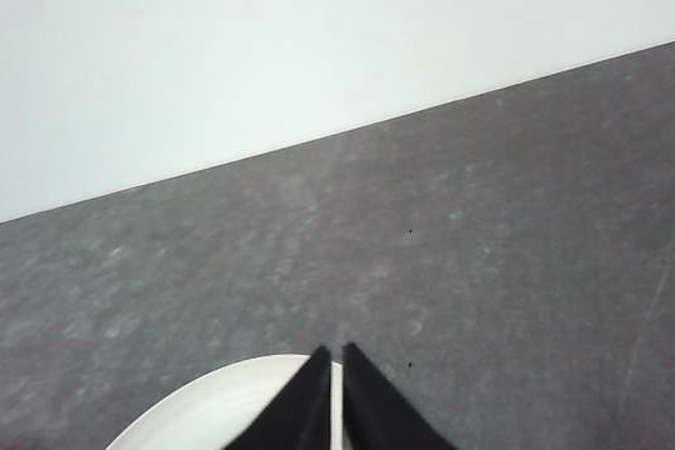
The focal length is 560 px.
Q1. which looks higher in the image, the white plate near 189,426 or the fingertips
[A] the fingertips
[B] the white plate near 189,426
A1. [A] the fingertips

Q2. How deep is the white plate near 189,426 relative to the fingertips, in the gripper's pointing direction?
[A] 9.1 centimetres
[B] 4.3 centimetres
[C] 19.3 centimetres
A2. [C] 19.3 centimetres

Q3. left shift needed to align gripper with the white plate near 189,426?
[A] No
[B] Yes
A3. [B] Yes

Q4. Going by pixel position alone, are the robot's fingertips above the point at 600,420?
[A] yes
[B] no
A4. [A] yes

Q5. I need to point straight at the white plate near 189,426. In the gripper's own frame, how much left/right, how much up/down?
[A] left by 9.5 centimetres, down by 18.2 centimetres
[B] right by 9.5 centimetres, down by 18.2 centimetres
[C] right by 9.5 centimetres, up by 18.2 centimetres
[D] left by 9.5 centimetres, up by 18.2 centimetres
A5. [A] left by 9.5 centimetres, down by 18.2 centimetres

